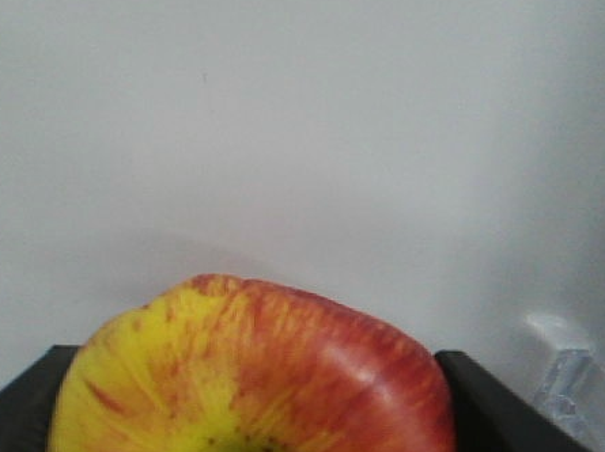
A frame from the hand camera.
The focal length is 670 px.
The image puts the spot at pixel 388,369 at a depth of 97mm.
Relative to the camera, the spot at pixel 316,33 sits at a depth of 140mm.
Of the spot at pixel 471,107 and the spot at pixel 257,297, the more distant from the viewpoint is the spot at pixel 471,107.
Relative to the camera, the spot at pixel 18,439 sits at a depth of 86mm.
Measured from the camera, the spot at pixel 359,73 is 144mm away.
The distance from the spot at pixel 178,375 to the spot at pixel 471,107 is 90mm.
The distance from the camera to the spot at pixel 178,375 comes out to 94mm.
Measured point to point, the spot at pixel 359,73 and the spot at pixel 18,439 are 97mm apart.
